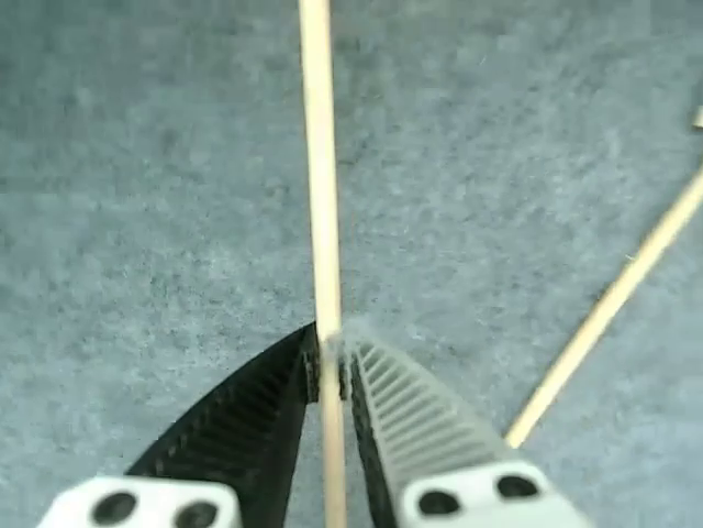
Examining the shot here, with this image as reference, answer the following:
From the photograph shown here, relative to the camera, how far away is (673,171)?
13.5 cm

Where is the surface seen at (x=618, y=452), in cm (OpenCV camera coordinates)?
(9.0, 6.4, 16.8)

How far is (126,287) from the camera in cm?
16.3

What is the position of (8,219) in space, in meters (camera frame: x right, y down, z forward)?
(-0.110, -0.014, 0.159)

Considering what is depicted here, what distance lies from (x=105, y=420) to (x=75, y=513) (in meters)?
0.13

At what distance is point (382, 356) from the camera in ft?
0.40

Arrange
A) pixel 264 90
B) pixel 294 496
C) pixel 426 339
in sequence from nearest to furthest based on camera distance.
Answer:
pixel 264 90 → pixel 426 339 → pixel 294 496

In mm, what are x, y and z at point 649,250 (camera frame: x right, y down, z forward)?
(86, -4, 143)

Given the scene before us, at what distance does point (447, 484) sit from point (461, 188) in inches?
3.45

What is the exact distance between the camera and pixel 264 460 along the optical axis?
8.8 cm

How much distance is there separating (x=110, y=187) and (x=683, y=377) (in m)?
0.19

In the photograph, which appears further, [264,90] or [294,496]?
[294,496]

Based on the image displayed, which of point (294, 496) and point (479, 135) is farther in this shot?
point (294, 496)

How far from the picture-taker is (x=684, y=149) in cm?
13.3

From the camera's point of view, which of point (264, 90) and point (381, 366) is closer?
point (381, 366)

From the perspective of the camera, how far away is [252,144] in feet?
0.47

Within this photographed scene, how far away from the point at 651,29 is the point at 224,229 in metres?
0.13

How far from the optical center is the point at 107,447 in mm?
187

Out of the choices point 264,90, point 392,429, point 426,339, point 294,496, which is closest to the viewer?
point 392,429

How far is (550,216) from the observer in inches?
5.60

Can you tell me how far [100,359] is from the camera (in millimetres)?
174

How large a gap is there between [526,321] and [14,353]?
0.578 feet
